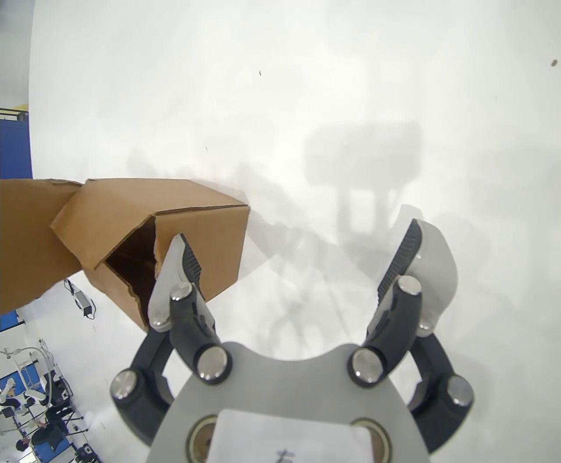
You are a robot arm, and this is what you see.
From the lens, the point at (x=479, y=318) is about 11.9 cm away.
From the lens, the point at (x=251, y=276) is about 18.3 cm away.
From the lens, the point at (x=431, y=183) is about 11.9 cm away.
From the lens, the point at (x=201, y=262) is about 14.2 cm away.
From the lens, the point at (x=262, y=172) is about 16.3 cm away.
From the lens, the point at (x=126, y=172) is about 23.9 cm away.
